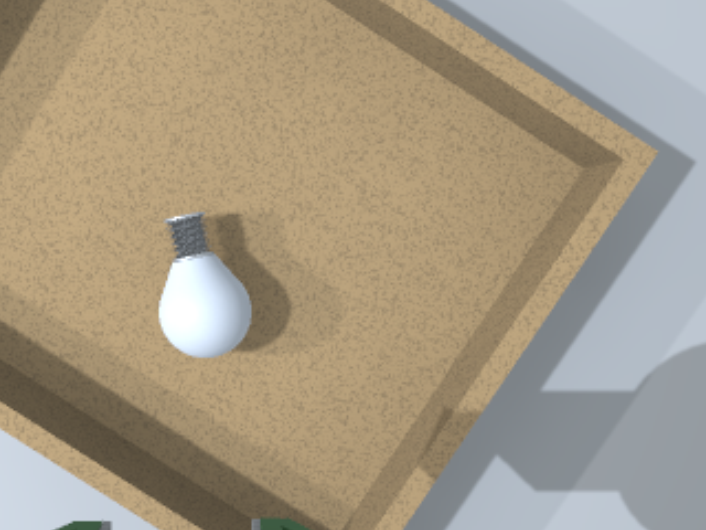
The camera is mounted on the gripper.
| the tray at <232, 109> depth estimate | 25 cm |
| point <294, 126> camera depth | 26 cm |
| viewer distance to point <369, 517> | 24 cm |
| true distance the tray at <232, 109> to the bulb at <201, 294> | 6 cm |
| point <495, 350> z-depth | 23 cm |
| estimated depth of the bulb at <201, 294> | 23 cm |
| spatial distance point <592, 115> to point <137, 440> | 15 cm |
